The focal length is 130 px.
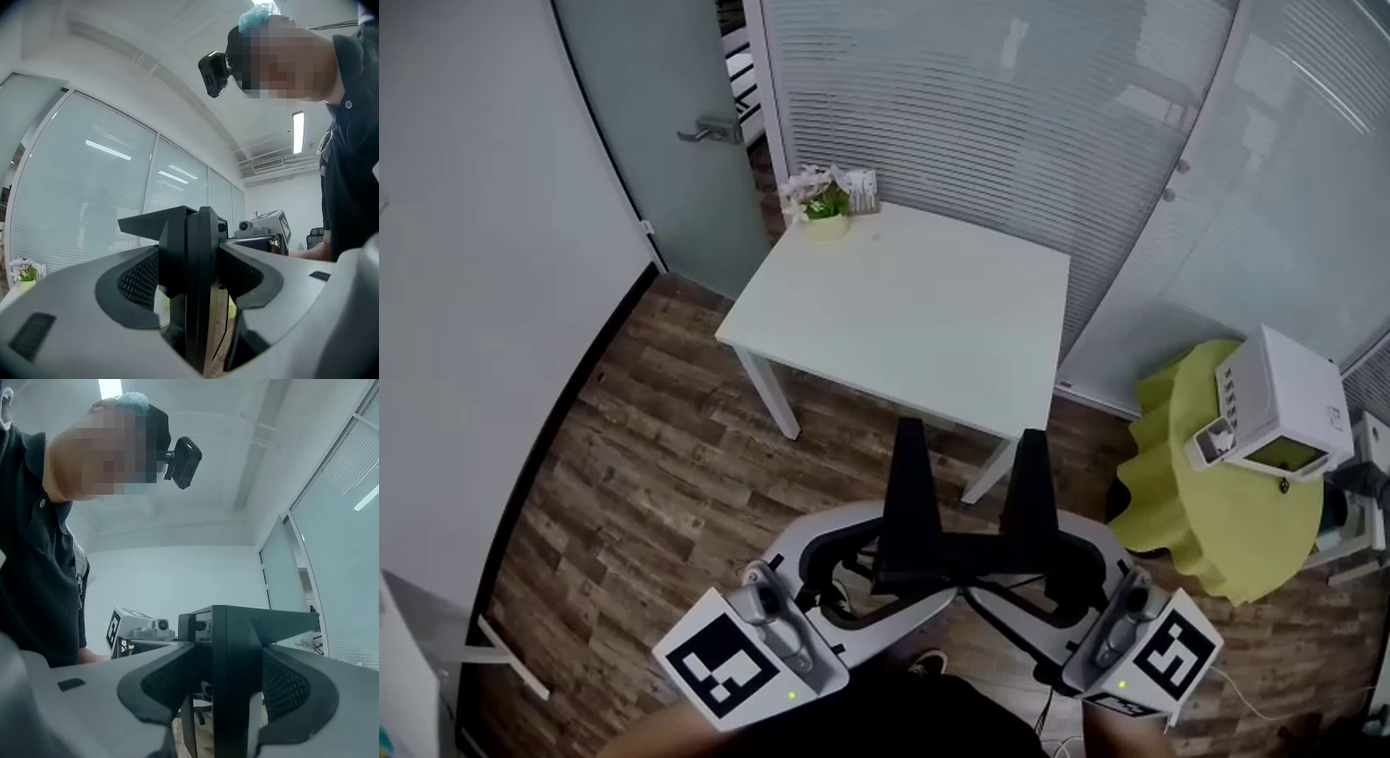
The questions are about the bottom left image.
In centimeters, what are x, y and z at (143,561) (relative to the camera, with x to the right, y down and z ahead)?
(-77.8, -12.9, 232.4)

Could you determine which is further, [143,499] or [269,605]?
[143,499]

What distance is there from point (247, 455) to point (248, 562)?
160.9 cm

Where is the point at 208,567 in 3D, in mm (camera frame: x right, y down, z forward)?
(289, -8, 2048)

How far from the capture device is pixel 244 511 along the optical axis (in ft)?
7.704

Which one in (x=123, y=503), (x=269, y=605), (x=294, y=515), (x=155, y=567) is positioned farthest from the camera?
(x=123, y=503)

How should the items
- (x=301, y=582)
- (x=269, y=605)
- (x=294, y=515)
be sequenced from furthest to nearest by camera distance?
(x=269, y=605), (x=294, y=515), (x=301, y=582)

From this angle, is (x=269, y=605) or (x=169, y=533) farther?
(x=169, y=533)

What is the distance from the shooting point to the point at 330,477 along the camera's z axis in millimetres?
520

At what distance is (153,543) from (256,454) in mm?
2161

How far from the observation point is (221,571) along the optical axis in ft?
6.522

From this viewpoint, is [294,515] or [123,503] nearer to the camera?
[294,515]

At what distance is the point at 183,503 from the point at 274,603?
233.7cm

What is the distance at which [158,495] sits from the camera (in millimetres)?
2335

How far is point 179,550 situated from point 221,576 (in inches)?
32.90

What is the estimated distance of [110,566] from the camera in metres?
2.433

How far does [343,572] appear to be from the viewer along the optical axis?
0.521 meters

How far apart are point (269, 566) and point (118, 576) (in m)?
2.417

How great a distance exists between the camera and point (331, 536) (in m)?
0.614

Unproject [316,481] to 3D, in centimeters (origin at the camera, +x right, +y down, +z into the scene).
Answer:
(95.6, -73.3, 65.7)

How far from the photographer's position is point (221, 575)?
196.4 centimetres

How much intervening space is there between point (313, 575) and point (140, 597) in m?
2.244

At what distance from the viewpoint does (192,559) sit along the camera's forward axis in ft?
7.072
